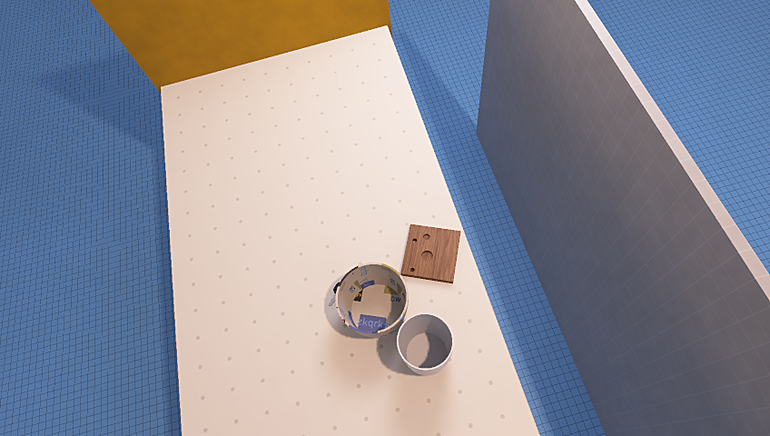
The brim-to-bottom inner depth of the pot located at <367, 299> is 84 mm.
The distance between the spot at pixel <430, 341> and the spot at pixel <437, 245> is 191 mm.
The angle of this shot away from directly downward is 27 degrees.
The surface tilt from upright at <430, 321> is 2 degrees.
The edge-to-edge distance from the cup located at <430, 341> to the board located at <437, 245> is 101 mm.
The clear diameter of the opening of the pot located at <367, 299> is 126 mm.
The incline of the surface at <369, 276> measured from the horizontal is 81 degrees.
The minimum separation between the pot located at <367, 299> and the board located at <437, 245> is 27 mm.
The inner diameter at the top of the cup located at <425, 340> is 90 mm.
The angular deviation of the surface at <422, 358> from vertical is 90 degrees.
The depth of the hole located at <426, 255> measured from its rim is 7 mm.
